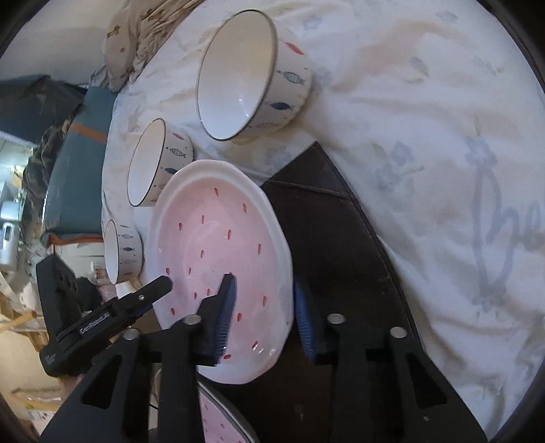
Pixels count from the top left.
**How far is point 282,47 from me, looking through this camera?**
3.5 in.

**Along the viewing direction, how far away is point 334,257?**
5.0 in.

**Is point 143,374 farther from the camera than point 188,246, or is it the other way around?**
Point 188,246.

